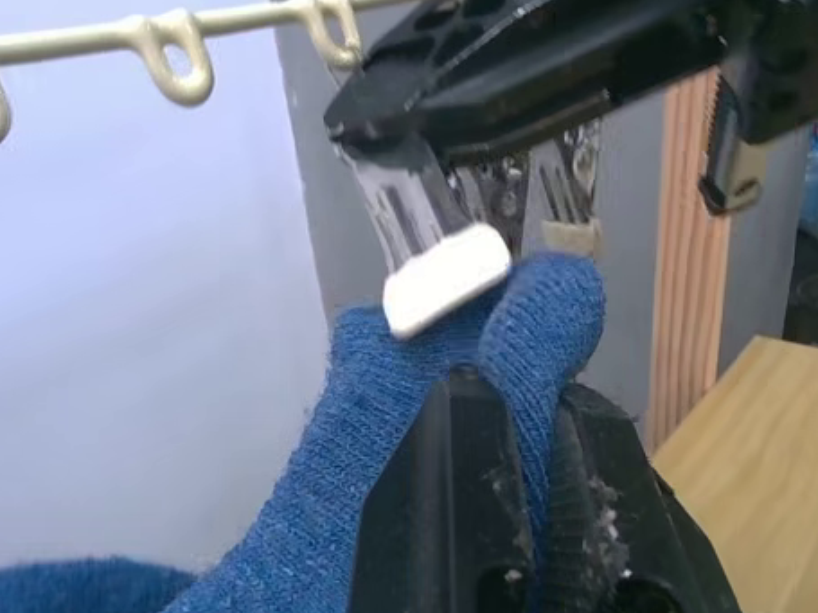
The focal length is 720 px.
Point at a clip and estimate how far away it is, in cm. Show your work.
Position in the image: (446, 274)
Edge pixels: (409, 139), (454, 308)
Size in pixels = √((454 − 409)² + (308 − 139)²) = 175 px
Physical size ≈ 2.9 cm
Distance = focal length × physical size / size in pixels = 720 × 2.9 / 175 = 11.9 cm
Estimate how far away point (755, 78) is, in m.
0.116
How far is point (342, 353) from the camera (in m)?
0.124
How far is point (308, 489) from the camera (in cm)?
11.2
